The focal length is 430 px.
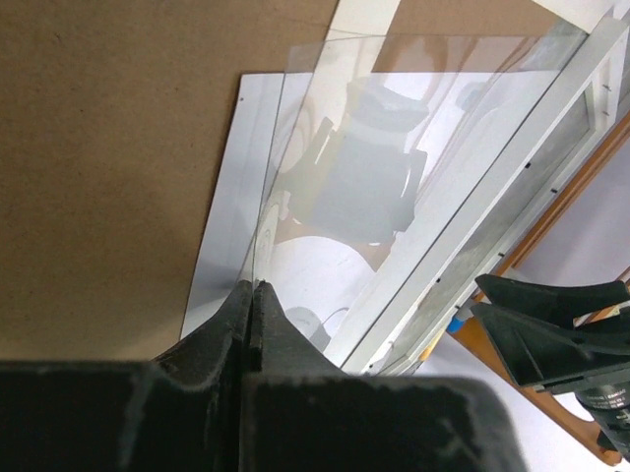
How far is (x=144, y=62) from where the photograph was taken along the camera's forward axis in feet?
0.248

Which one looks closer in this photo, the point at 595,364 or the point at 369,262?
the point at 369,262

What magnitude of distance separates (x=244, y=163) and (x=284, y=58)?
2.9 cm

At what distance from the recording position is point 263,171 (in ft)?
0.409

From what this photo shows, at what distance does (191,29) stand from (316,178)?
7.8 centimetres

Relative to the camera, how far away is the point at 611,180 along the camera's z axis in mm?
797

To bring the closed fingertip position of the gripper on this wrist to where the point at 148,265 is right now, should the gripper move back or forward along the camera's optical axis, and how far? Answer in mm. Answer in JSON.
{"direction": "back", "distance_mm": 36}

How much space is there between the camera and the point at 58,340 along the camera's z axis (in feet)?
0.340

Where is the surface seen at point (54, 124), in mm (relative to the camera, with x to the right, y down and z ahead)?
(-45, -19, 69)

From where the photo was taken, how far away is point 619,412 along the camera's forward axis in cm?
38.5

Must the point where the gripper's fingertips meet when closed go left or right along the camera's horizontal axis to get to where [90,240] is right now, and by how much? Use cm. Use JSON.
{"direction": "left", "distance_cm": 3.0}

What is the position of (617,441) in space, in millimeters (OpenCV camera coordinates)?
(267, 182, 401)

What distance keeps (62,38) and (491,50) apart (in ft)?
0.586

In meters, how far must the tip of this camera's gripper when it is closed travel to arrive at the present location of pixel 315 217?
0.040

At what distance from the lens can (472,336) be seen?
0.785 metres

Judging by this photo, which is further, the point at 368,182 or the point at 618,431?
the point at 618,431

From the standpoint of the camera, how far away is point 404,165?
0.661 ft

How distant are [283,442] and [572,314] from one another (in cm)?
45.6

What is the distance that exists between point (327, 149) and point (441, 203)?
0.165 metres

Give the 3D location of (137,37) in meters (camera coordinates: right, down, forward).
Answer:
(-0.031, -0.035, 0.072)

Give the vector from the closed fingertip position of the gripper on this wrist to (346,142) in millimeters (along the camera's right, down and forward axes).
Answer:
(32, -51, 1)

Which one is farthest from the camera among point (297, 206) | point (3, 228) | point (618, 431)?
point (618, 431)

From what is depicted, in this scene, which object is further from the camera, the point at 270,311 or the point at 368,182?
the point at 368,182

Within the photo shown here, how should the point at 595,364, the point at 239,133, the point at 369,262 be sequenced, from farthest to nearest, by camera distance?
the point at 595,364
the point at 369,262
the point at 239,133

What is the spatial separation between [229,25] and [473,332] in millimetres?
799

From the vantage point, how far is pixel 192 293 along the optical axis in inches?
5.42

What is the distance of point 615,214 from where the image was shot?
800mm
